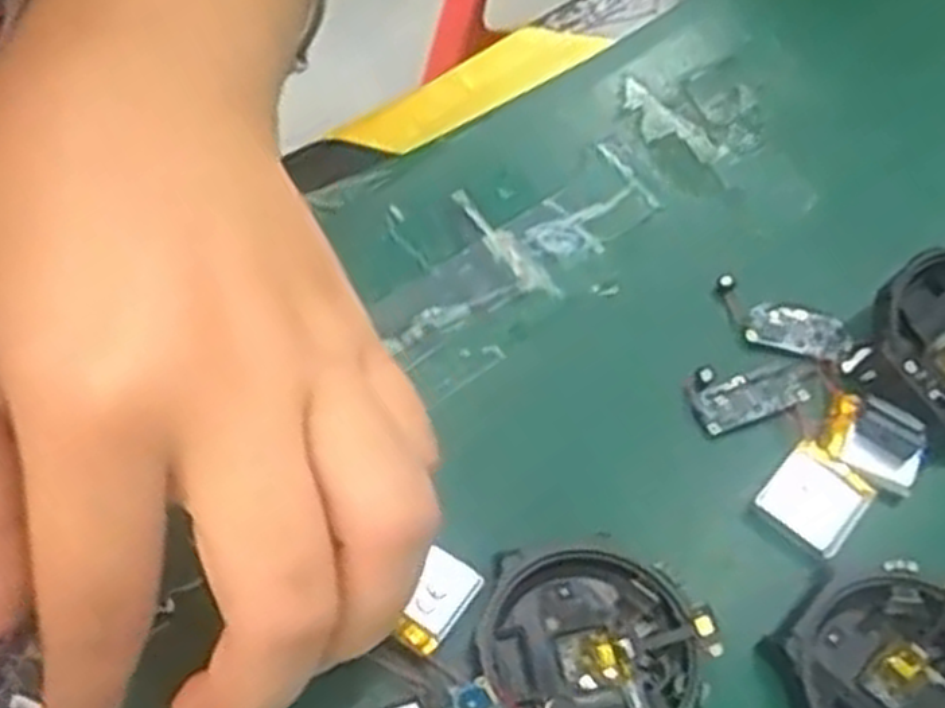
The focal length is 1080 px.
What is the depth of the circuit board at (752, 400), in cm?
26.7
